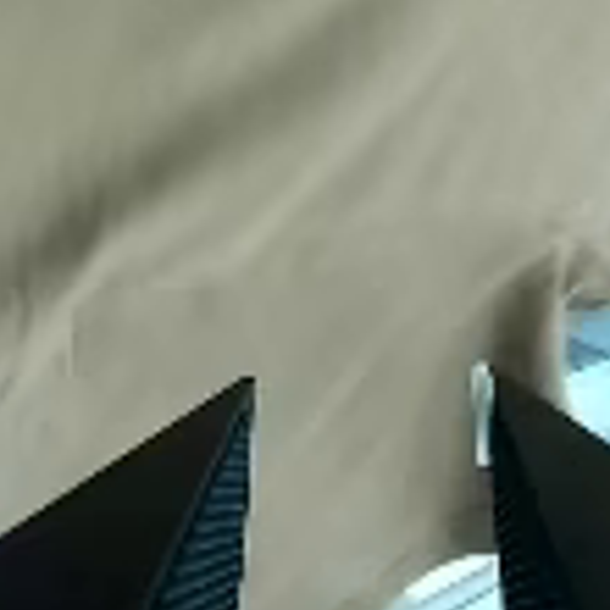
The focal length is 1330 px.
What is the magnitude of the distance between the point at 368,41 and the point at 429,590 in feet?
0.74

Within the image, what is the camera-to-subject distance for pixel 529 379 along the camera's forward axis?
38.9 cm

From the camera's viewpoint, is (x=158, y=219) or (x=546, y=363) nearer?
(x=158, y=219)

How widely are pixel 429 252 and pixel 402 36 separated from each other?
2.65 inches

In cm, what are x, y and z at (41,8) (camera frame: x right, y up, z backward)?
(-4.1, 4.7, -20.9)

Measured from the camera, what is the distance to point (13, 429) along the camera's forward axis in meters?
0.25

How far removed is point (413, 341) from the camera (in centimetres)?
34.2

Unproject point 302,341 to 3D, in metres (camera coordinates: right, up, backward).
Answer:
(-0.001, -0.008, -0.306)

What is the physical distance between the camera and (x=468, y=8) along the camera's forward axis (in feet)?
0.94

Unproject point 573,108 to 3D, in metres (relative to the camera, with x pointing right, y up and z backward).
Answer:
(0.070, 0.051, -0.341)

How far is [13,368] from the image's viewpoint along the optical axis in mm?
243

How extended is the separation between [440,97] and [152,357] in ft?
0.29

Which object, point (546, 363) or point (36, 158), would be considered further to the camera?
point (546, 363)

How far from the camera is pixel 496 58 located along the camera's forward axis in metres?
0.30

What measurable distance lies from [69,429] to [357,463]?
0.11 meters

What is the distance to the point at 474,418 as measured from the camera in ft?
1.28

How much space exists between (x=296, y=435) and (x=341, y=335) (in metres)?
0.03

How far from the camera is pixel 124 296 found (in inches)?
10.04

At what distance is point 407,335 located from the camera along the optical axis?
33.9 centimetres

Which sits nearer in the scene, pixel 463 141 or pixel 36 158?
pixel 36 158

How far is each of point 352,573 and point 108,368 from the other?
148 mm
